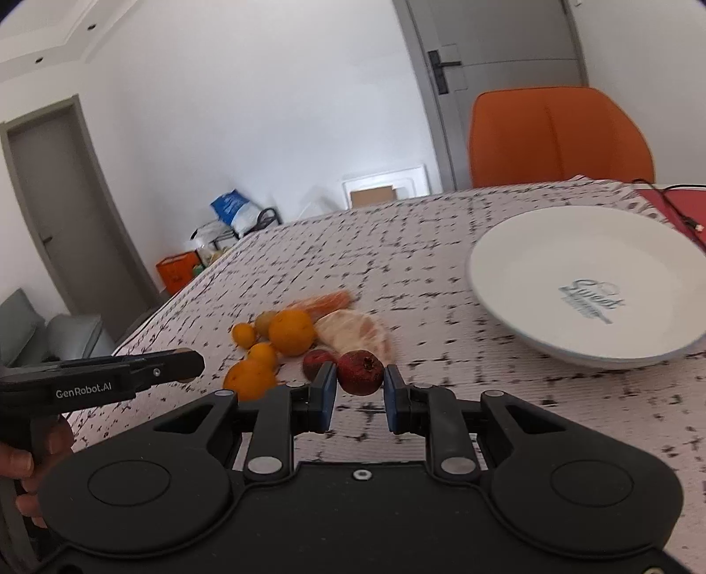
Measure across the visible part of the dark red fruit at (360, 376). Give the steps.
Physical size ≈ 1.8 cm
Edge pixels: (360, 350), (360, 395)
Size in the image = 395 - 350 = 45 px
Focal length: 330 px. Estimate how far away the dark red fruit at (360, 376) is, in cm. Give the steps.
Depth = focal length * physical size / size in the image = 330 * 1.8 / 45 = 13.2 cm
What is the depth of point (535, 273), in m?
0.247
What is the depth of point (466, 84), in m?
1.307
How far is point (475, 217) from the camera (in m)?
0.380
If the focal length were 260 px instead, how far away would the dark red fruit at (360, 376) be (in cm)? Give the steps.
Depth = focal length * physical size / size in the image = 260 * 1.8 / 45 = 10.4 cm
